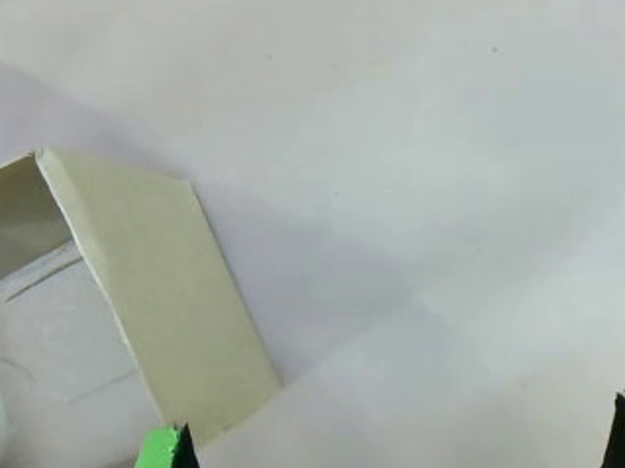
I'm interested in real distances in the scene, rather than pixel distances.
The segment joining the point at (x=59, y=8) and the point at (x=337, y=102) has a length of 12.7 cm.
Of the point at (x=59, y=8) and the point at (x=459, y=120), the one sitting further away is the point at (x=59, y=8).
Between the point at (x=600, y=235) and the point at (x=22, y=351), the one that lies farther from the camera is the point at (x=22, y=351).
